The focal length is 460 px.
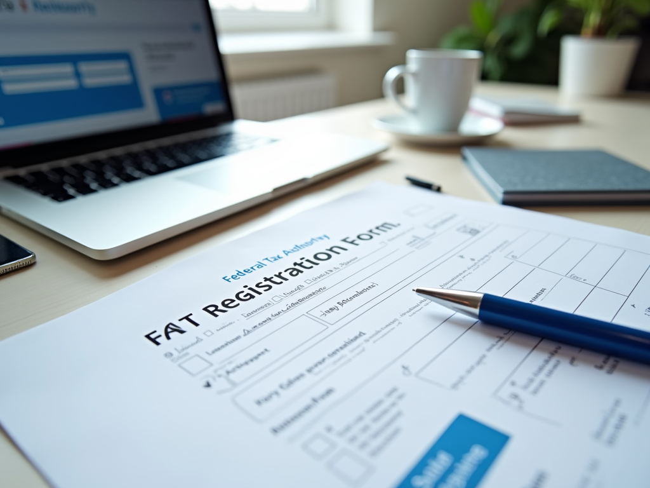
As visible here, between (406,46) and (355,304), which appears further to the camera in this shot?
(406,46)

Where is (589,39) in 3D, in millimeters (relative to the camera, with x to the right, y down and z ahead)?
(647, -500, 1125)

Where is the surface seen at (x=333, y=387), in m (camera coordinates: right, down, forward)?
(0.00, 0.08, 0.25)

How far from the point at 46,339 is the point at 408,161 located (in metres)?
0.50

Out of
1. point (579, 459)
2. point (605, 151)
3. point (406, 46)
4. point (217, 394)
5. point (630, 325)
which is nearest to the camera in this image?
point (579, 459)

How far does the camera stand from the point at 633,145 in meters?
0.72

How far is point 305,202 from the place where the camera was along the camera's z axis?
508 millimetres

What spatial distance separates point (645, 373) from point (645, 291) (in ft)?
0.32

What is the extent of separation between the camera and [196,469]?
0.67 ft

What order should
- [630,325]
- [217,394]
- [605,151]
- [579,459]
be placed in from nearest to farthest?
[579,459] < [217,394] < [630,325] < [605,151]

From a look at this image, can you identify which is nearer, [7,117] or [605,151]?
[7,117]

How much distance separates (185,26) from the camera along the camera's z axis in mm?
707

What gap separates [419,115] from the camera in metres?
0.75

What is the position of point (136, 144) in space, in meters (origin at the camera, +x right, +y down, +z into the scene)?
(-0.27, -0.14, 0.65)

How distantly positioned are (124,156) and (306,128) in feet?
1.12

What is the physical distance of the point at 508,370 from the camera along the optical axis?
257mm

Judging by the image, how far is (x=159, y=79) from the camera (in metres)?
0.68

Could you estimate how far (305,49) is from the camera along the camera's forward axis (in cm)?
161

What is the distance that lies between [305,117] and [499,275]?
65 centimetres

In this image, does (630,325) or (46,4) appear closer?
(630,325)

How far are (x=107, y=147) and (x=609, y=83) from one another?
1156 mm

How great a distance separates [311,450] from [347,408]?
3cm

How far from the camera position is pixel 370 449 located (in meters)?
0.21
